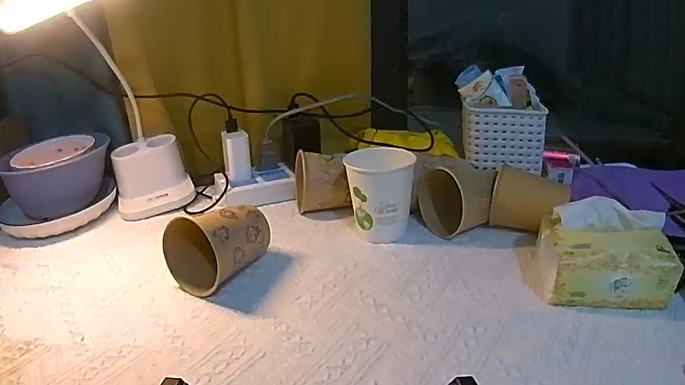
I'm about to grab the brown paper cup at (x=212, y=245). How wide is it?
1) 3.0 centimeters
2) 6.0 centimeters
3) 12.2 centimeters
2
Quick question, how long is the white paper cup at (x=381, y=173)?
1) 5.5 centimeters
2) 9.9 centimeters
2
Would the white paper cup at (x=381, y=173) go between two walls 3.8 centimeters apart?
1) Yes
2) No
2
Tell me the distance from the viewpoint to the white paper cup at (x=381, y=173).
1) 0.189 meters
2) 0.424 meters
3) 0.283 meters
2
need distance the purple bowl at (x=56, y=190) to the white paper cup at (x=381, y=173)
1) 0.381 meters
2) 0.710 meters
1
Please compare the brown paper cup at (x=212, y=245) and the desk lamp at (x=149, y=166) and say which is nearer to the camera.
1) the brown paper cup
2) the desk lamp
1
